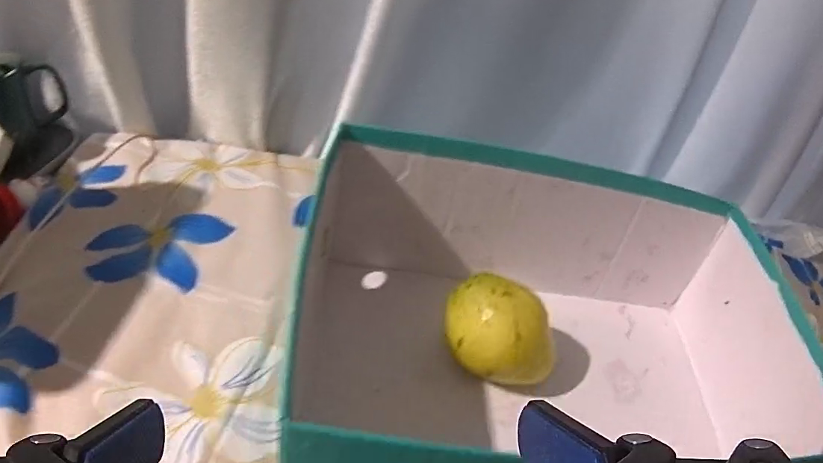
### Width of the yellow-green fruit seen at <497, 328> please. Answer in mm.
About 60 mm

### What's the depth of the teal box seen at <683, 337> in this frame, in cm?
About 36.5 cm

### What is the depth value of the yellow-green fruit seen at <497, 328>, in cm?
About 28.8 cm

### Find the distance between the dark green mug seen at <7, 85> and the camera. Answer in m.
About 0.396 m

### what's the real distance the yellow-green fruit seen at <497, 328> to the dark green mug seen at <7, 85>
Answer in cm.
About 42.4 cm

